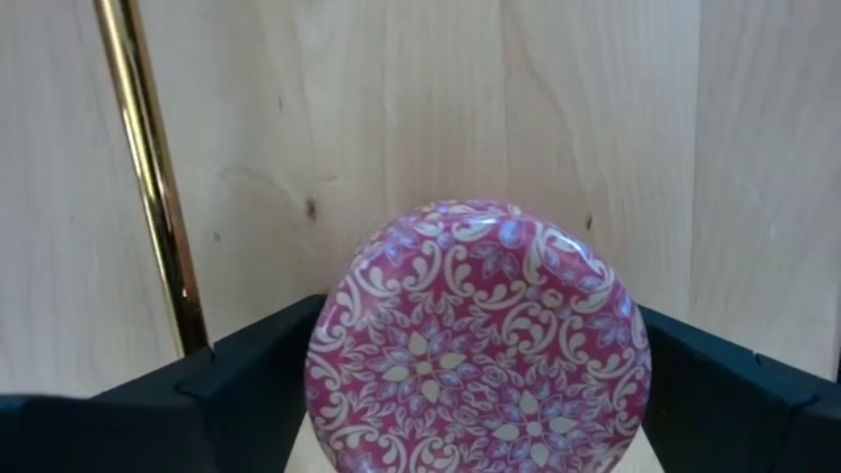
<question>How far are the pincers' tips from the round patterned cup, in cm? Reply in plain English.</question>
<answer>3.8 centimeters in a straight line.</answer>
